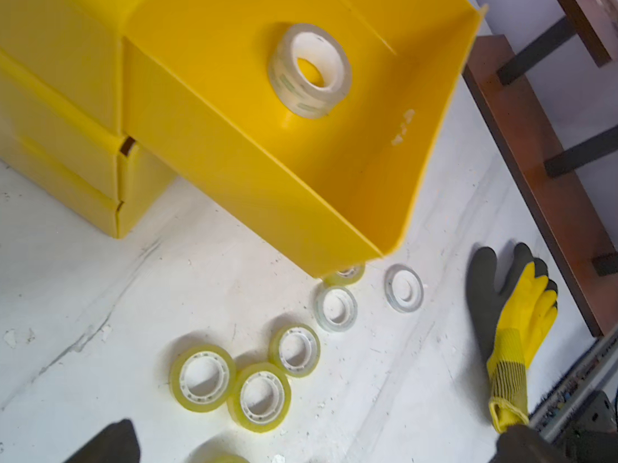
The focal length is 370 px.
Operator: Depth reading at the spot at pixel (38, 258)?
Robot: 277 mm
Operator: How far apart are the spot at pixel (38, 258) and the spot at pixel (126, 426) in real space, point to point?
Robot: 240 mm
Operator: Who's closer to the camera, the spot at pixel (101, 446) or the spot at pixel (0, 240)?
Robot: The spot at pixel (101, 446)
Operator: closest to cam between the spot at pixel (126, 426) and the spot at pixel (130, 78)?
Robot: The spot at pixel (126, 426)
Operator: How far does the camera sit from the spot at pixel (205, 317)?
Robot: 314 mm
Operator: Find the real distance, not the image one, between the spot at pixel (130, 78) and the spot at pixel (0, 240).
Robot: 211 mm
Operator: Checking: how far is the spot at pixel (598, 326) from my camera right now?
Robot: 525 mm
